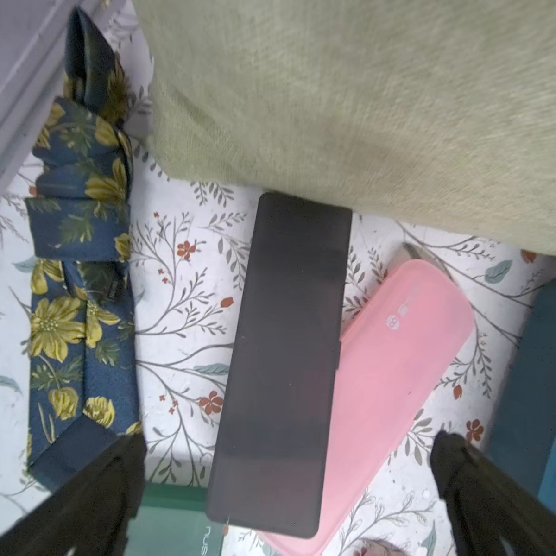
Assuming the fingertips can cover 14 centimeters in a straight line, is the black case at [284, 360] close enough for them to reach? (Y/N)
Y
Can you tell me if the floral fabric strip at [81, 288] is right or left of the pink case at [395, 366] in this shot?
left
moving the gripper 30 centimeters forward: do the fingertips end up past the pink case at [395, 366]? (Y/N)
Y
